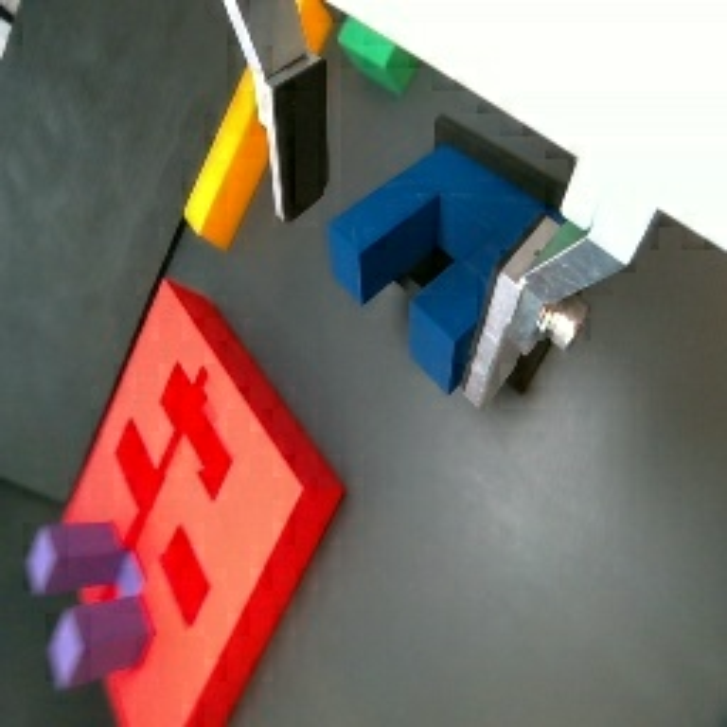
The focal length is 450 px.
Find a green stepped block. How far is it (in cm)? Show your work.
Location: (387, 63)
Edge pixels: (342, 34), (411, 80)
Apparent size = √((411 - 342)² + (80 - 34)²) = 83 px
Real size ≈ 6.5 cm
Distance from the camera = focal length × real size / apparent size = 450 × 6.5 / 83 = 35.2 cm
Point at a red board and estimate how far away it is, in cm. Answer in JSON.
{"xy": [222, 501], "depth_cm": 33.6}
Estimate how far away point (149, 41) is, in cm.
46.0
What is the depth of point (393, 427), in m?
0.326
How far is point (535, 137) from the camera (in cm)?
29.9
